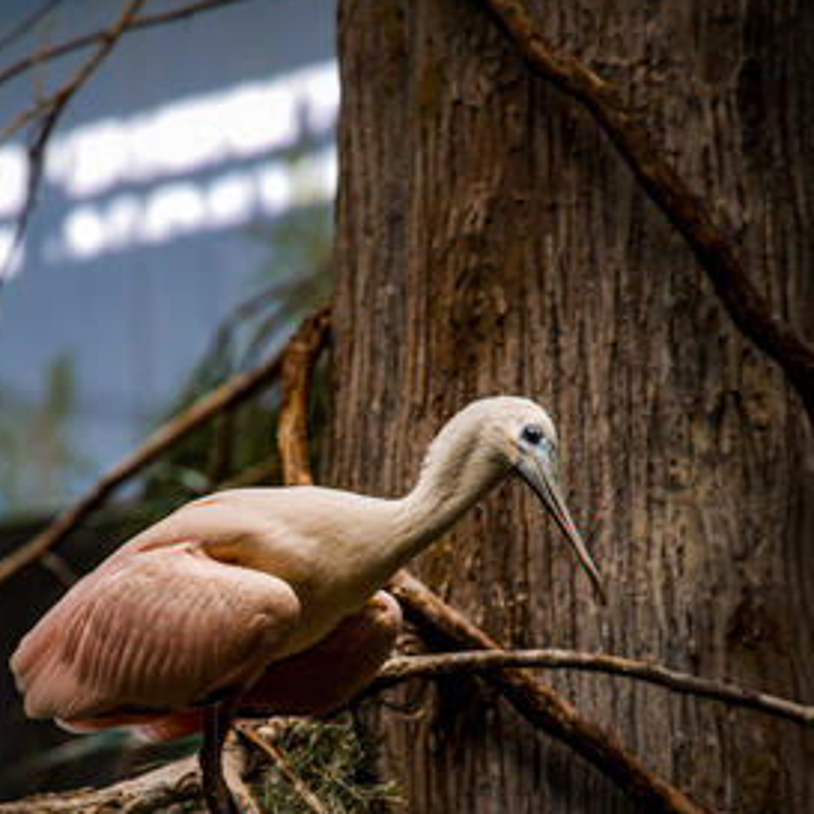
Verify: width of the roseate spoonbill > 0.15 meters?
(A) Yes
(B) No
-> A
what depth is the roseate spoonbill at
(A) 1.15 meters
(B) 0.58 meters
(C) 2.27 meters
(D) 4.48 meters
-> C
